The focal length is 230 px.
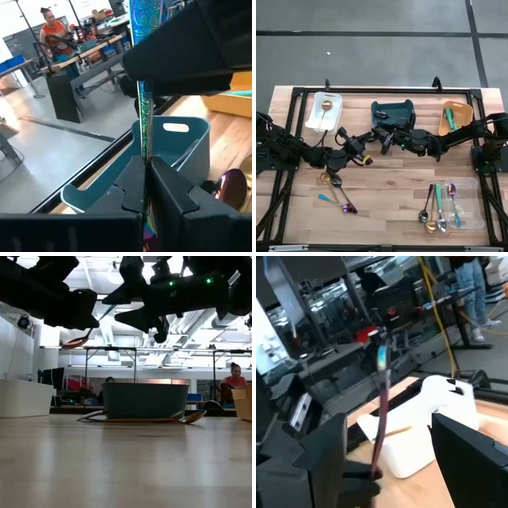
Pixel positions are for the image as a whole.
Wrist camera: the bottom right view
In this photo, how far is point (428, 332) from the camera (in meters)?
3.723

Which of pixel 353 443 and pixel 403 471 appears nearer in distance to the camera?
pixel 403 471

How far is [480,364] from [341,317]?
2.111m

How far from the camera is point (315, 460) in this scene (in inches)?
2.45

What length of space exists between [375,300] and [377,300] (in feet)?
0.067

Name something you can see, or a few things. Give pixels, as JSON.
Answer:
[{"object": "slim handle", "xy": [380, 402]}]

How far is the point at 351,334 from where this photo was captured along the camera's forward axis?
260.1cm

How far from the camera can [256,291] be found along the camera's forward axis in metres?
2.745

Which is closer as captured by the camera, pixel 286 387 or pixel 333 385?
pixel 286 387

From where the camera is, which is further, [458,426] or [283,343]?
[283,343]

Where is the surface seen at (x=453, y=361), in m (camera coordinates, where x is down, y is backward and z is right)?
(-0.228, -2.649, 0.806)

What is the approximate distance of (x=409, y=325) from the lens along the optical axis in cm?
229.4

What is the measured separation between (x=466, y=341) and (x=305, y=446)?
3402mm

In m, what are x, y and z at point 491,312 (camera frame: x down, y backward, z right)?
(-1.240, -4.185, 1.961)

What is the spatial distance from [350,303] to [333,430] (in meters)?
3.744

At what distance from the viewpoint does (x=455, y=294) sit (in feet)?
8.765

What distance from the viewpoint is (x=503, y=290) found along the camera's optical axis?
4.481 metres

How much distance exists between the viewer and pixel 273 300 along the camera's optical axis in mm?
2845
